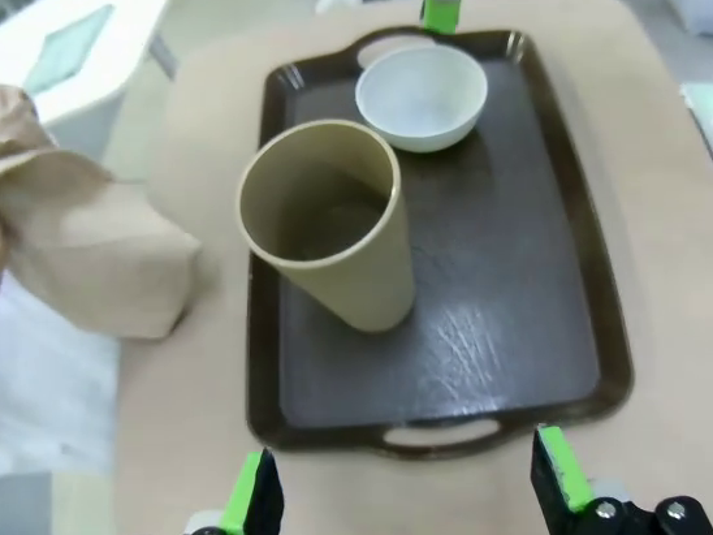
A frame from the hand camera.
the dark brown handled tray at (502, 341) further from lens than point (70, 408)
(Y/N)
N
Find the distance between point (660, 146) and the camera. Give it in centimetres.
38.4 centimetres
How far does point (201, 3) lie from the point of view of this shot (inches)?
83.3 inches
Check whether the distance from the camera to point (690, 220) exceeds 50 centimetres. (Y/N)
N
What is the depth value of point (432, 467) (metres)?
0.322 metres
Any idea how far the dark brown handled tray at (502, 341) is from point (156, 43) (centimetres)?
85.2 centimetres
